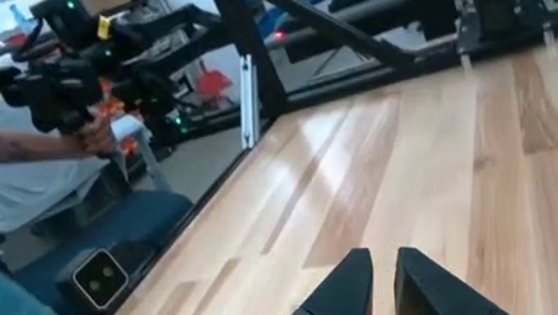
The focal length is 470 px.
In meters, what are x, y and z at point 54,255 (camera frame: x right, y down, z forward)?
(-0.679, 0.303, 1.520)

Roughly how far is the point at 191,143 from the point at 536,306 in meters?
0.692

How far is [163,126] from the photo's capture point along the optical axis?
0.894 meters

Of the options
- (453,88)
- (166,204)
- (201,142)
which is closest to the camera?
(453,88)

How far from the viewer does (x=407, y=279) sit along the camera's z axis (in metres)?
0.089

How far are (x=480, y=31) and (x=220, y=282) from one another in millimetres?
477

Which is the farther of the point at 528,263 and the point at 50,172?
the point at 50,172

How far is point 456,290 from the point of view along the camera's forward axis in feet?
0.254

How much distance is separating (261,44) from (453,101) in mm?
331

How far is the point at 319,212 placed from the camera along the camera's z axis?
457 millimetres

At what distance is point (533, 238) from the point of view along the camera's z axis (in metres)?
0.297

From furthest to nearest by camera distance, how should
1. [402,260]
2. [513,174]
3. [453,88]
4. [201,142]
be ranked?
[201,142] → [453,88] → [513,174] → [402,260]

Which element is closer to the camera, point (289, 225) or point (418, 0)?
point (289, 225)

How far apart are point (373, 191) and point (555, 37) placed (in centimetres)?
34.0

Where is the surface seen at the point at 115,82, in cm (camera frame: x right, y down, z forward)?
(-27.3, -12.5, 85.5)

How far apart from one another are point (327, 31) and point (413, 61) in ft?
0.453

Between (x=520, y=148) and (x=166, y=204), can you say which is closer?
(x=520, y=148)

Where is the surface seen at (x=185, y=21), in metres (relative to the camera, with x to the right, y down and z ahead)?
(-0.178, -0.263, 0.976)

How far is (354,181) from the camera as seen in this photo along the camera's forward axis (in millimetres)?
479

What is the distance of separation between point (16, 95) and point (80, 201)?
3.291ft

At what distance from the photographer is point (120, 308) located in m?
0.465

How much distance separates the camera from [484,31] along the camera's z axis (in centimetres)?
62.1

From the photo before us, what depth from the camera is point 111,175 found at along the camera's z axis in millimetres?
1702
